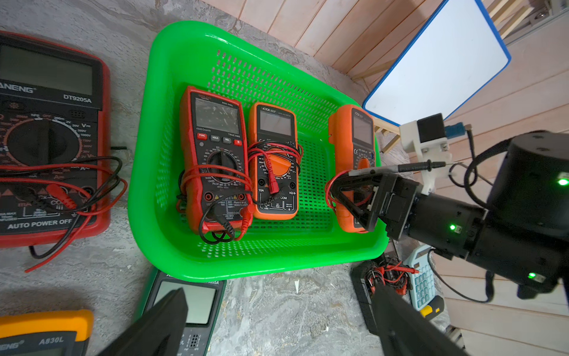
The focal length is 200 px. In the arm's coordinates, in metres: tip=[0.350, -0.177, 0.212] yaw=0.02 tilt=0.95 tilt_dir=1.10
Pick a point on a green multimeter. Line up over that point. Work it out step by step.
Green multimeter: at (204, 294)
Spot straight below the gripper: (216, 277)
Gap right in the picture ≈ 0.010 m, after correcting for the viewing angle (in raw pixels, the point is left of the landing spot)
Gap up in the picture ≈ -0.023 m
Picture right, in the arm's axes = (cos(yaw), sin(yaw)) = (cos(0.02), sin(0.02)) = (1.000, 0.020)
Picture up, in the arm's axes = (-sin(yaw), cos(yaw)) = (-0.020, 1.000)
Move = gap right * picture right + gap up * picture up = 0.010 * (1.000, 0.020) + (-0.023) * (-0.020, 1.000) = (0.010, -0.023) m
Target = tip + move = (0.350, -0.177) + (0.010, -0.023) = (0.360, -0.200) m
Length of the move = sqrt(0.010^2 + (-0.023)^2) = 0.025 m
Lined up before moving (within 0.02 m)? 0.025 >= 0.02, so no
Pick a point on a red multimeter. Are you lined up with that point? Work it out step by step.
Red multimeter: at (212, 121)
Spot straight below the gripper: (216, 277)
Gap right in the picture ≈ -0.013 m
Gap up in the picture ≈ 0.164 m
Picture right, in the arm's axes = (cos(yaw), sin(yaw)) = (cos(0.02), sin(0.02)) = (1.000, 0.020)
Picture up, in the arm's axes = (-sin(yaw), cos(yaw)) = (-0.020, 1.000)
Move = gap right * picture right + gap up * picture up = -0.013 * (1.000, 0.020) + 0.164 * (-0.020, 1.000) = (-0.016, 0.164) m
Target = tip + move = (0.350, -0.177) + (-0.016, 0.164) = (0.334, -0.013) m
Length of the move = sqrt((-0.016)^2 + 0.164^2) = 0.165 m
Lined up (within 0.02 m)? 0.165 >= 0.02, so no
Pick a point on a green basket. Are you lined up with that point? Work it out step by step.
Green basket: at (198, 56)
Spot straight below the gripper: (216, 277)
Gap right in the picture ≈ -0.040 m
Gap up in the picture ≈ 0.227 m
Picture right, in the arm's axes = (cos(yaw), sin(yaw)) = (cos(0.02), sin(0.02)) = (1.000, 0.020)
Picture up, in the arm's axes = (-sin(yaw), cos(yaw)) = (-0.020, 1.000)
Move = gap right * picture right + gap up * picture up = -0.040 * (1.000, 0.020) + 0.227 * (-0.020, 1.000) = (-0.045, 0.226) m
Target = tip + move = (0.350, -0.177) + (-0.045, 0.226) = (0.305, 0.049) m
Length of the move = sqrt((-0.045)^2 + 0.226^2) = 0.230 m
Lined up (within 0.02 m)? 0.230 >= 0.02, so no
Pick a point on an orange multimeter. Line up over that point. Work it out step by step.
Orange multimeter: at (271, 132)
Spot straight below the gripper: (216, 277)
Gap right in the picture ≈ 0.078 m
Gap up in the picture ≈ 0.183 m
Picture right, in the arm's axes = (cos(yaw), sin(yaw)) = (cos(0.02), sin(0.02)) = (1.000, 0.020)
Picture up, in the arm's axes = (-sin(yaw), cos(yaw)) = (-0.020, 1.000)
Move = gap right * picture right + gap up * picture up = 0.078 * (1.000, 0.020) + 0.183 * (-0.020, 1.000) = (0.074, 0.185) m
Target = tip + move = (0.350, -0.177) + (0.074, 0.185) = (0.424, 0.008) m
Length of the move = sqrt(0.074^2 + 0.185^2) = 0.199 m
Lined up before moving (within 0.02 m)? 0.199 >= 0.02, so no
